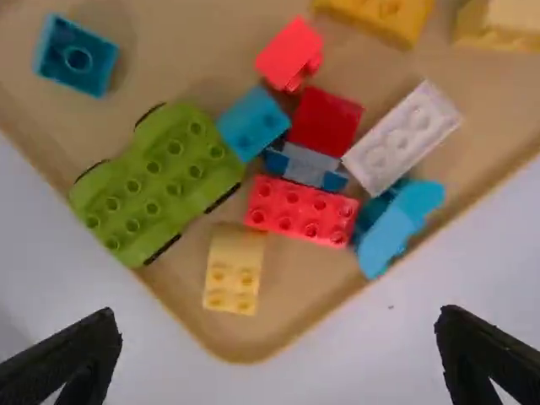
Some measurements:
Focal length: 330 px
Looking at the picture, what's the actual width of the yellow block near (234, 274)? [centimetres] Approximately 3 centimetres
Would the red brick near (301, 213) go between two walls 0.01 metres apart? No
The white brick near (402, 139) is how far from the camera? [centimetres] Approximately 19 centimetres
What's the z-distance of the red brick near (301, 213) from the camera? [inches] Approximately 8 inches
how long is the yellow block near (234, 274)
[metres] Approximately 0.05 metres
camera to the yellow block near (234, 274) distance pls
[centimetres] Approximately 19 centimetres
